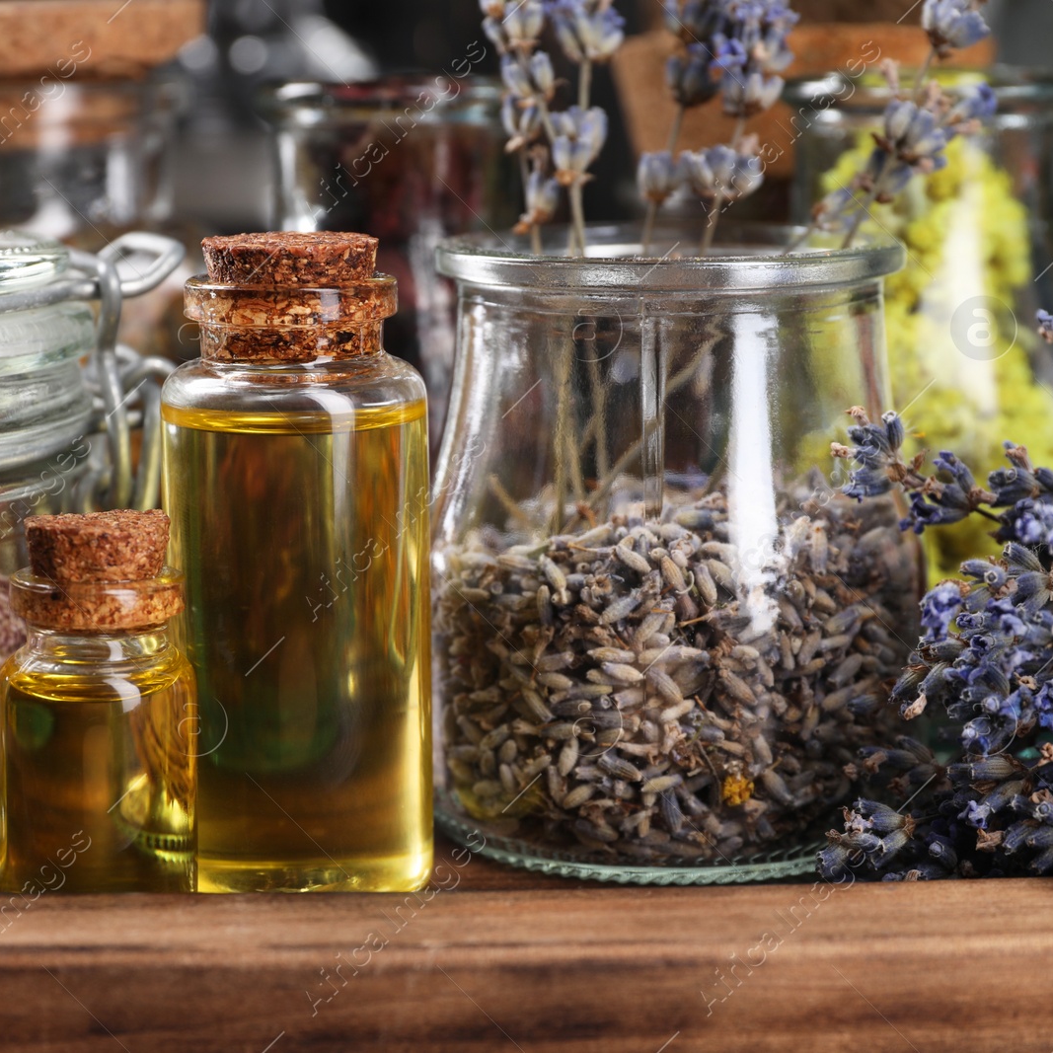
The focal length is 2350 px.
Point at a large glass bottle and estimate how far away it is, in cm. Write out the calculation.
Pixel: (305, 570)
Edge pixels: (286, 234), (325, 887)
Size in the image = √((325 - 286)² + (887 - 234)²) = 654 px
True size ≈ 8.0 cm
Depth = focal length · true size / size in the image = 2350 · 8.0 / 654 = 28.7 cm
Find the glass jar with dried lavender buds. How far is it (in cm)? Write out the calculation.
Pixel: (662, 553)
Edge pixels: (643, 879), (681, 231)
Size in the image = √((681 - 643)² + (879 - 231)²) = 649 px
True size ≈ 8.2 cm
Depth = focal length · true size / size in the image = 2350 · 8.2 / 649 = 29.7 cm
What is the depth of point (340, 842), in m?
0.29
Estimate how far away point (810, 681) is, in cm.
29.5
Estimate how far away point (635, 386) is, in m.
0.30
